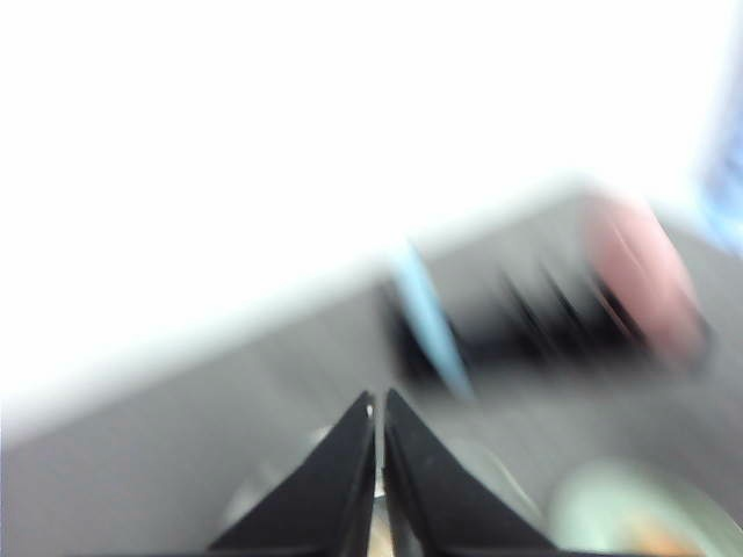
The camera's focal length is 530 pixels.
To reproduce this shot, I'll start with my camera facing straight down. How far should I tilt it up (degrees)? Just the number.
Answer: 50
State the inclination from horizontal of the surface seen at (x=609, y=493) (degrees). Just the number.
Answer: 1
